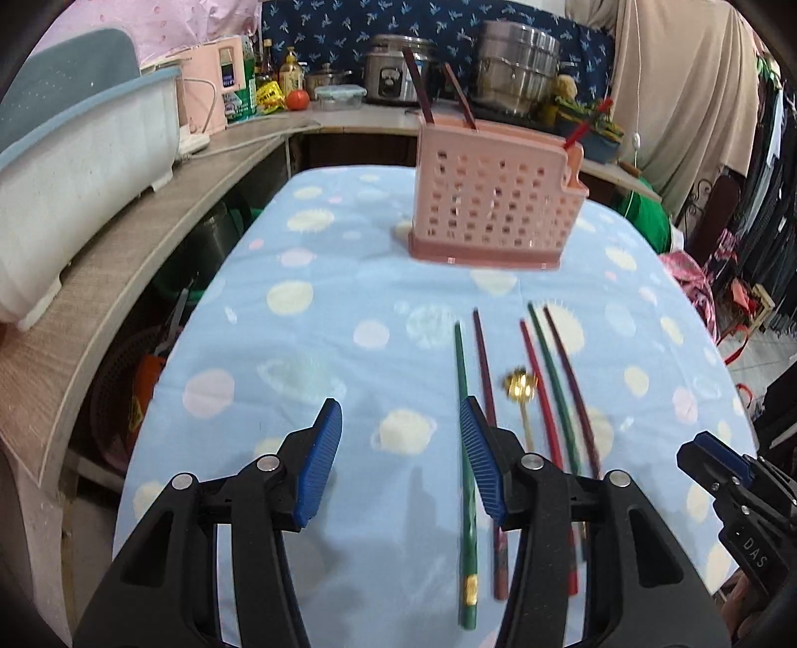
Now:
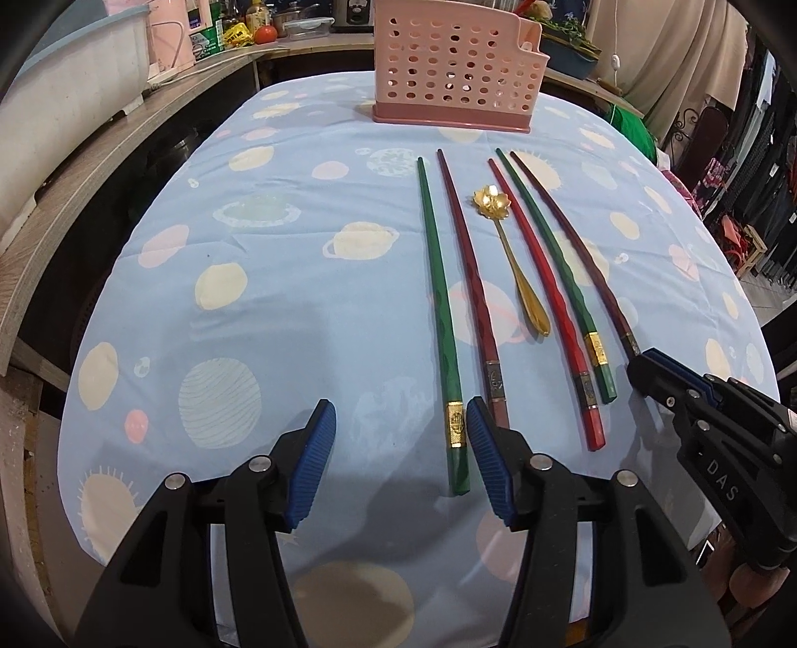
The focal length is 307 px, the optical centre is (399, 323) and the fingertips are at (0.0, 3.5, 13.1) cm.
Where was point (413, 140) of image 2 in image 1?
[450, 293]
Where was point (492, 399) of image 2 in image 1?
[499, 570]
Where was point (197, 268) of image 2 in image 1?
[250, 438]
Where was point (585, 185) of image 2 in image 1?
[605, 338]
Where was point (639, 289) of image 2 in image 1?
[636, 453]
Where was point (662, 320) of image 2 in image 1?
[651, 477]
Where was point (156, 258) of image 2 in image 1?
[203, 407]
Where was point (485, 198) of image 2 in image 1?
[517, 389]
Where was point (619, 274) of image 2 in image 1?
[620, 443]
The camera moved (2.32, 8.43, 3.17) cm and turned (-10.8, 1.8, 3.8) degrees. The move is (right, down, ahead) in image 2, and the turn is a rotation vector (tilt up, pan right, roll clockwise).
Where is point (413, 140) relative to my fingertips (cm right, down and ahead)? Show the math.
In image 1: (450, 293)
Lens distortion: too large to triangulate
Estimated depth ~ 24.8 cm
Right of the camera ~ 1.3 cm
Down from the camera ~ -16.9 cm
From the fingertips = (right, down, depth) - fingertips = (1.3, -16.9, 24.8) - (0.0, 3.5, 13.1) = (1.3, -20.4, 11.7) cm
Between the fingers? no
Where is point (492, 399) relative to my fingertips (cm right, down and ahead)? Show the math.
In image 1: (499, 570)
Lens distortion: too large to triangulate
Estimated depth ~ 12.9 cm
Right of the camera ~ 4.1 cm
Down from the camera ~ 3.3 cm
From the fingertips = (right, down, depth) - fingertips = (4.1, 3.3, 12.9) - (0.0, 3.5, 13.1) = (4.1, -0.2, -0.2) cm
Between the fingers? maybe
